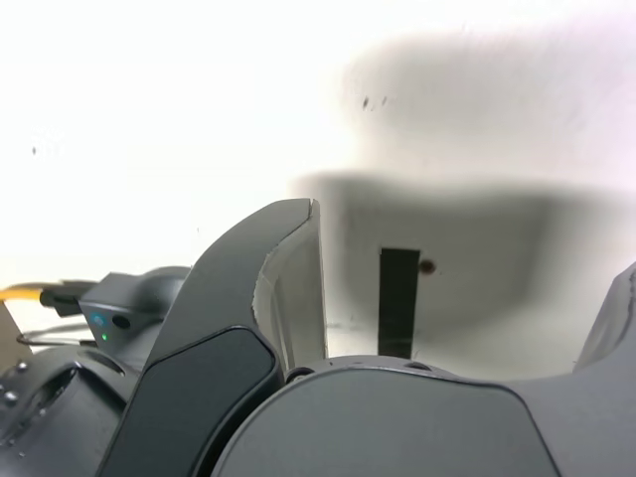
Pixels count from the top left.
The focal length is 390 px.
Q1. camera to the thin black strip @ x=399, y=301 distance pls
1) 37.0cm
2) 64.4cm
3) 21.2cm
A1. 3

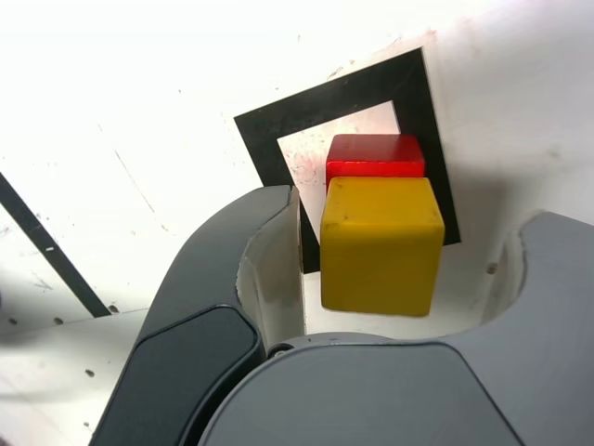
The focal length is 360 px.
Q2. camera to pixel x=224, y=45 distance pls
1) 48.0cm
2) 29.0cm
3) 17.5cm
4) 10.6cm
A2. 3

